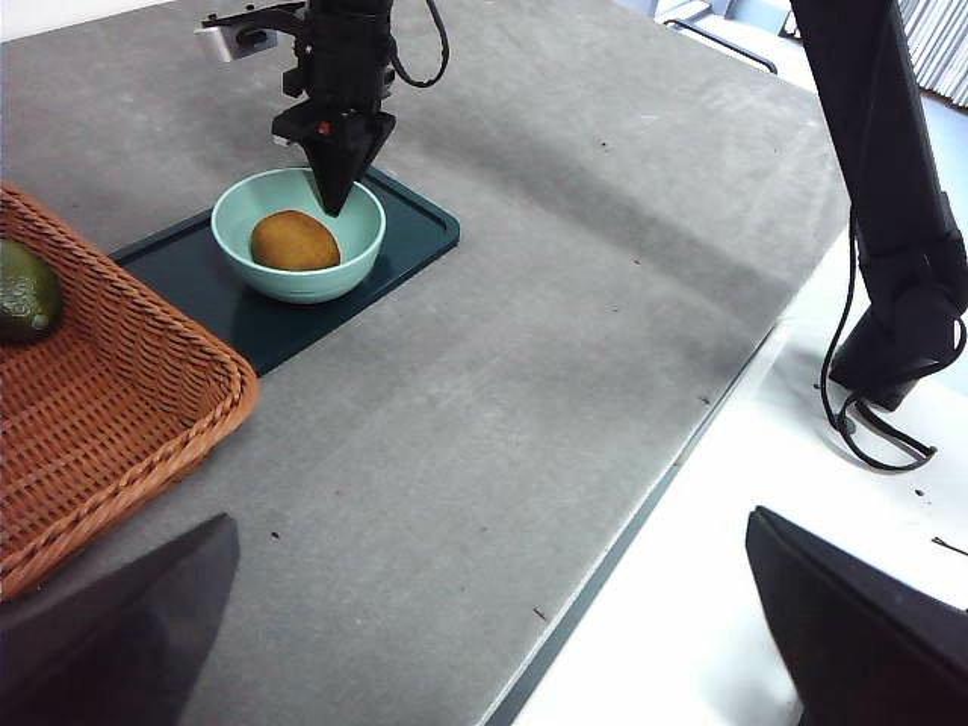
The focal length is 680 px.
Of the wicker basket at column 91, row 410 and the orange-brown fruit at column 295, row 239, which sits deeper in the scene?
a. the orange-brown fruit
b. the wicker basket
a.
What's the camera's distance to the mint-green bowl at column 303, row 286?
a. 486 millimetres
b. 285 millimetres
a.
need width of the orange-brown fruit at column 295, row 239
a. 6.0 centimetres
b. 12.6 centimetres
a.
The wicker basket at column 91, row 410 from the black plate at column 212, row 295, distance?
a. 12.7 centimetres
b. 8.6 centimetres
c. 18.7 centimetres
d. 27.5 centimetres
a.
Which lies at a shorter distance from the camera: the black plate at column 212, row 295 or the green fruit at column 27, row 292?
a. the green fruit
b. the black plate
a.
